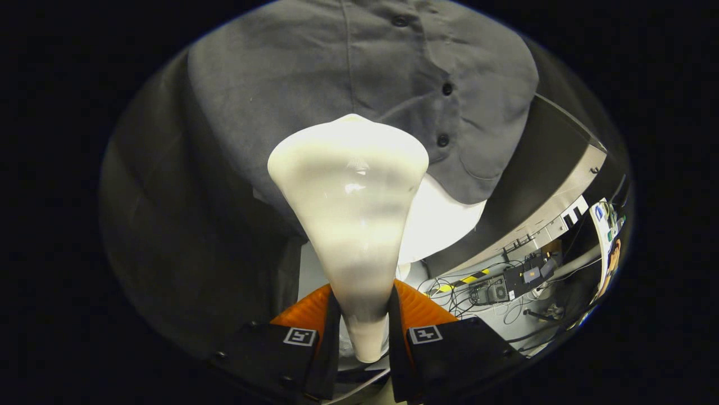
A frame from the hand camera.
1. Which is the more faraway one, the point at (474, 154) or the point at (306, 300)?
The point at (474, 154).
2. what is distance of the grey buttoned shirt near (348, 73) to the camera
121 millimeters.
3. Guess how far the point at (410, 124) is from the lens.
175 millimeters.
